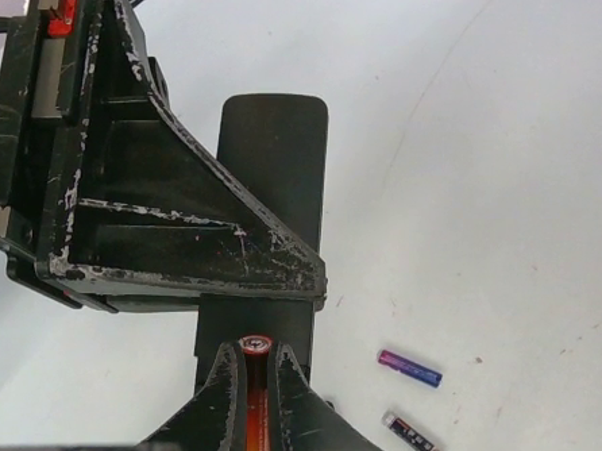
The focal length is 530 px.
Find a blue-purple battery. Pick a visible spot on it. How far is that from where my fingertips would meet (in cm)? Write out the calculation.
Where the fingertips would meet: at (259, 357), depth ~ 14.9 cm
Blue-purple battery: at (397, 362), depth ~ 35.7 cm
Forward = object depth - fingertip depth = 35.7 - 14.9 = 20.8 cm
Right of the fingertips ~ 9.2 cm
Down from the fingertips ~ 2.7 cm
Total distance = sqrt(forward**2 + right**2 + down**2) = sqrt(20.8**2 + 9.2**2 + 2.7**2) = 22.9 cm
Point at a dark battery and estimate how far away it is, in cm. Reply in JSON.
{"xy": [400, 428], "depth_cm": 34.0}
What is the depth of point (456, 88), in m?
0.471
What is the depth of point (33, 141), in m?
0.158
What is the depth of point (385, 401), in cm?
35.4
